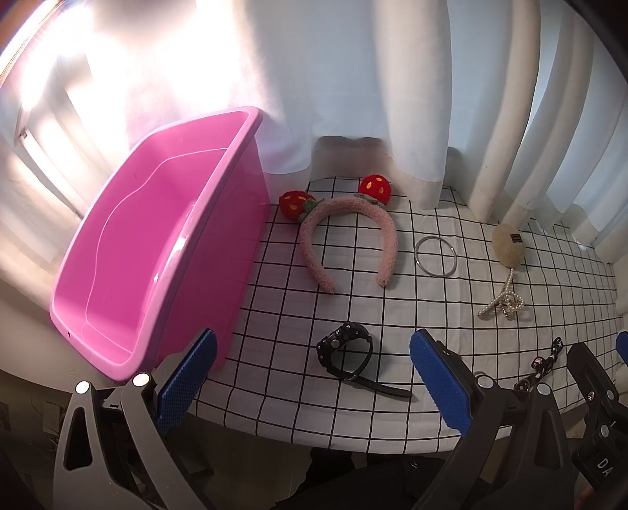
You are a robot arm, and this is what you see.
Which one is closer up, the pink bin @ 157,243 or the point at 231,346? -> The point at 231,346.
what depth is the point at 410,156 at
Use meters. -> 0.317 m.
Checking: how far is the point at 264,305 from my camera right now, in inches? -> 13.7 in.
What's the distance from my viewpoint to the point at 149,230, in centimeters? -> 35.4 cm.
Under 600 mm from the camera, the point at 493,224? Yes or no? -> Yes.
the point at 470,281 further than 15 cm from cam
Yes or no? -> Yes.
